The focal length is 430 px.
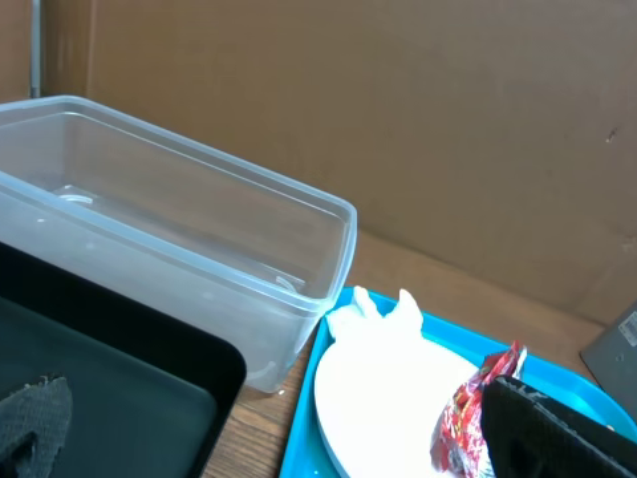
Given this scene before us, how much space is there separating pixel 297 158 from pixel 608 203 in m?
0.394

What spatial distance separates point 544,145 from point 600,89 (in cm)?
7.7

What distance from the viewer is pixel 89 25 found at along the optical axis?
60.7cm

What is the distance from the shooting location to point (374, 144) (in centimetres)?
58.1

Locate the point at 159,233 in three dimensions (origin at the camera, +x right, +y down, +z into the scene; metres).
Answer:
(-0.166, -0.006, 0.436)

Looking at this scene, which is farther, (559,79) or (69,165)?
(559,79)

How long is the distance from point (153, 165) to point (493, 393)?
403 mm

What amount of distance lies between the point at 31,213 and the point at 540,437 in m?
0.296

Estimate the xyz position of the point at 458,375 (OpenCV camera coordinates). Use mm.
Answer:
(115, 113, 367)

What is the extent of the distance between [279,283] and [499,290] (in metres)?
0.339

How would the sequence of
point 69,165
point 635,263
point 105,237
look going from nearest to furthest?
point 105,237 → point 69,165 → point 635,263

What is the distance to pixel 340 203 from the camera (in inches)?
16.12

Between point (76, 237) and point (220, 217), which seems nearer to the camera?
point (76, 237)

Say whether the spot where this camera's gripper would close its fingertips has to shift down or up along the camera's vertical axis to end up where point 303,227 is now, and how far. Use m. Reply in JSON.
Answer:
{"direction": "up", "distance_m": 0.045}

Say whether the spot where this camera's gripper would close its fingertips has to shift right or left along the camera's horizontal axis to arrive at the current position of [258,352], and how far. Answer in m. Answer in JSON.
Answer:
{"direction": "left", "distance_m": 0.031}

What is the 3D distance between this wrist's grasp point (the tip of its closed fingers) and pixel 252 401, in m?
0.226

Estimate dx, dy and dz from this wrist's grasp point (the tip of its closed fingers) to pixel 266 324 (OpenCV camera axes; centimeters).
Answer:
(-2.4, 2.0, 17.6)

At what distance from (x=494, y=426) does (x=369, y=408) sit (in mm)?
235

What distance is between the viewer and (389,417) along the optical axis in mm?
312

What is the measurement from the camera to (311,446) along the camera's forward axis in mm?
284

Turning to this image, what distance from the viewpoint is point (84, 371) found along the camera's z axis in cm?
26.7

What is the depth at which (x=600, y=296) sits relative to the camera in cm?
61.2

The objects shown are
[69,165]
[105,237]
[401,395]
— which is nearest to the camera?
[105,237]

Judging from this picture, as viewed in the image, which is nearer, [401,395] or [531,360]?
[401,395]

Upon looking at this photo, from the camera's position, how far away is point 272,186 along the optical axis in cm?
41.7

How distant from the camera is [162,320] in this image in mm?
274

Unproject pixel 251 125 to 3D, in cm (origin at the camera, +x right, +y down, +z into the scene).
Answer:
(-9.6, -16.1, 60.7)
